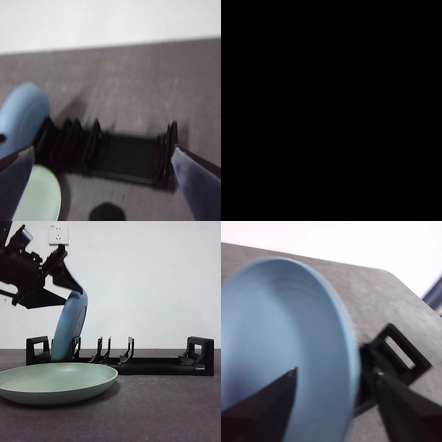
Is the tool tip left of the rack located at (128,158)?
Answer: yes
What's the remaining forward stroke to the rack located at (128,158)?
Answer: 27.8 cm
